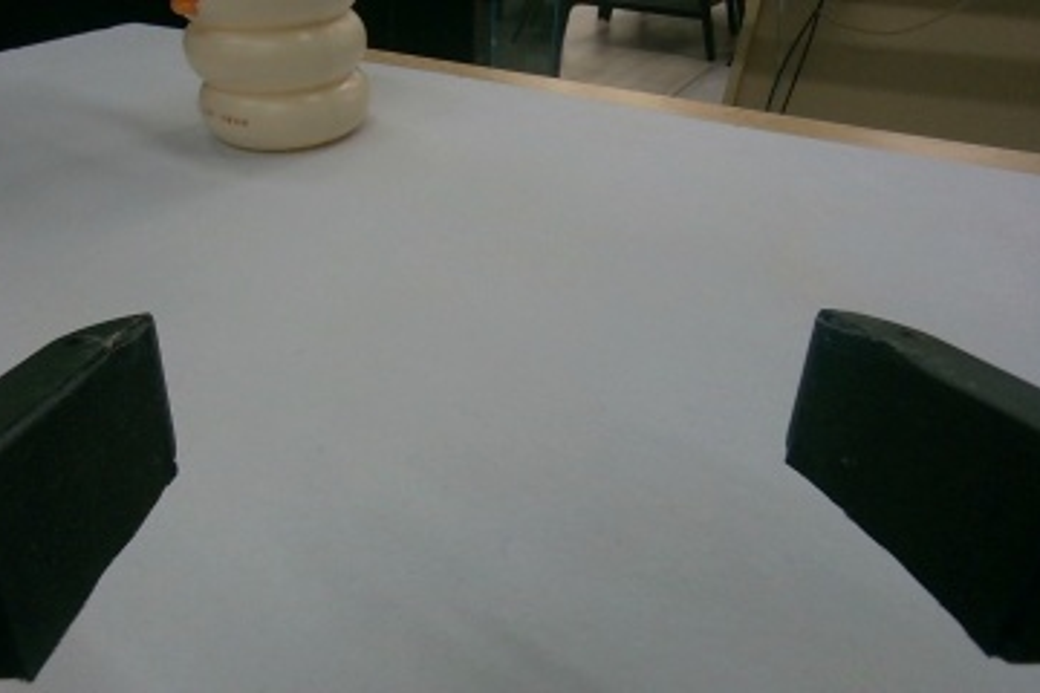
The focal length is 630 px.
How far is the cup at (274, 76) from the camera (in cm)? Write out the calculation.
Actual size ≈ 9.3 cm
Edges: (197, 76), (365, 76)
Size in pixels = 365 - 197 = 168 px
Distance from the camera = focal length · actual size / size in pixels = 630 · 9.3 / 168 = 34.9 cm
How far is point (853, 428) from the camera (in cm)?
8.0
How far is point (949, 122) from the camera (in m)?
1.20
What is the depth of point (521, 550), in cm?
15.6
